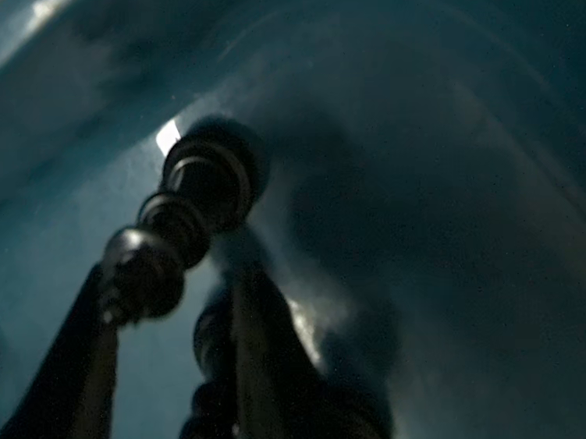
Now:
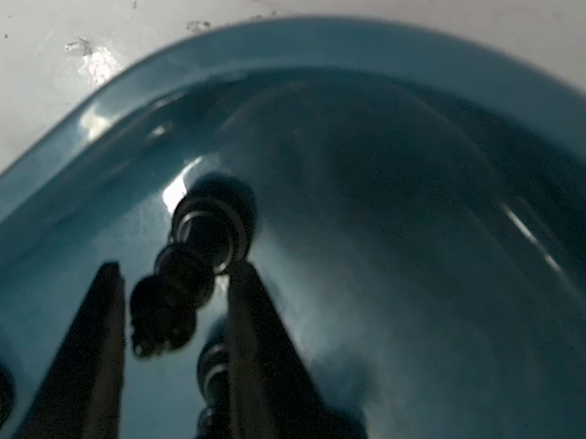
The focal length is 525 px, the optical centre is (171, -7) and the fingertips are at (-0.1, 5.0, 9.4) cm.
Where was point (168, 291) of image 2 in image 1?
[154, 249]
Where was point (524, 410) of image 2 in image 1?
out of view
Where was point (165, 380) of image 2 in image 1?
[158, 348]
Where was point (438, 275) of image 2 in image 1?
[483, 231]
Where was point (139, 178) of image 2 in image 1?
[125, 120]
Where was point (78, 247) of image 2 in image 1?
[59, 202]
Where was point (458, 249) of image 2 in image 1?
[508, 200]
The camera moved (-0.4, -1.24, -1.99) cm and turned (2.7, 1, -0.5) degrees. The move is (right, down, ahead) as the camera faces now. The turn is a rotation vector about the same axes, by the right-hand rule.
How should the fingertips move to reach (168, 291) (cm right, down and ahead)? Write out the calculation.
Match in image 1: (154, 249)
Lens distortion: small
With the camera's turn undone = (154, 249) rotated by (-2.7, -1, 0.5) degrees = (142, 280)
Disparity in x = 142 - 168 = -26 px
Pixels from centre = 142 - 171 = -29 px
Depth = (focal length * move right - pixels from centre * move ahead) / disparity = (525 * (-0.4) - (-29) * (-1.99)) / (-26) = (-210 - 57.71) / (-26) = -267.71 / (-26) = 10.3 cm
Right of the camera: about 0.0 cm
Down from the camera: about 5.5 cm
Offset = (right, down, depth) - fingertips = (0.0, 5.5, 10.3) - (-0.1, 5.0, 9.4) = (0.1, 0.5, 0.9) cm
Between the fingers? maybe
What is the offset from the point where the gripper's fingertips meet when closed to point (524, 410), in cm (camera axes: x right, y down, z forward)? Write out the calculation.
Match in image 1: out of view, so can't triangulate
Depth by eye: about 10.7 cm
Right of the camera: about 7.2 cm
Down from the camera: about 8.0 cm
Offset = (right, down, depth) - fingertips = (7.2, 8.0, 10.7) - (-0.1, 5.0, 9.4) = (7.3, 3.0, 1.3) cm
Between the fingers? no
